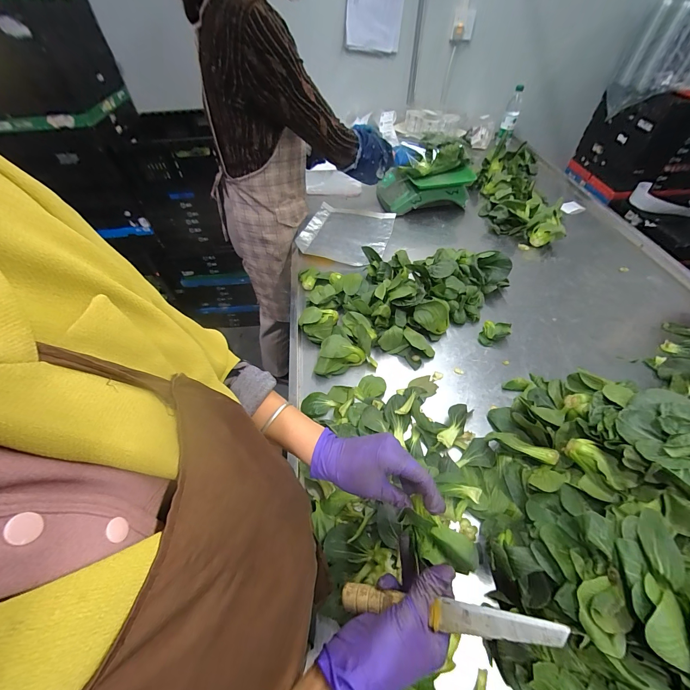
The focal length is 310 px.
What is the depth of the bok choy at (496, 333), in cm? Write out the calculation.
Opposite edges: (478, 333), (511, 333)
Actual size parallel to the image plane ≈ 7.7 cm
Size in pixels = 511 - 478 = 33 px
Distance from the camera = focal length · actual size / size in pixels = 310 · 7.7 / 33 = 72.3 cm
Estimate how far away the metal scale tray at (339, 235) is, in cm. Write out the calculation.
Opposite edges: (300, 231), (387, 244)
Actual size parallel to the image plane ≈ 28.8 cm
Size in pixels = √((387 - 300)² + (244 - 231)²) = 88 px
Distance from the camera = focal length · actual size / size in pixels = 310 · 28.8 / 88 = 101.5 cm
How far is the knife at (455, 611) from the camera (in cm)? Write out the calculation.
Opposite edges: (342, 594), (567, 639)
Actual size parallel to the image plane ≈ 22.1 cm
Size in pixels = √((567 - 342)² + (639 - 594)²) = 229 px
Distance from the camera = focal length · actual size / size in pixels = 310 · 22.1 / 229 = 29.9 cm
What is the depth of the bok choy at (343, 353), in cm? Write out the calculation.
Opposite edges: (317, 358), (366, 358)
Actual size parallel to the image plane ≈ 10.8 cm
Size in pixels = 366 - 317 = 49 px
Distance from the camera = focal length · actual size / size in pixels = 310 · 10.8 / 49 = 68.3 cm
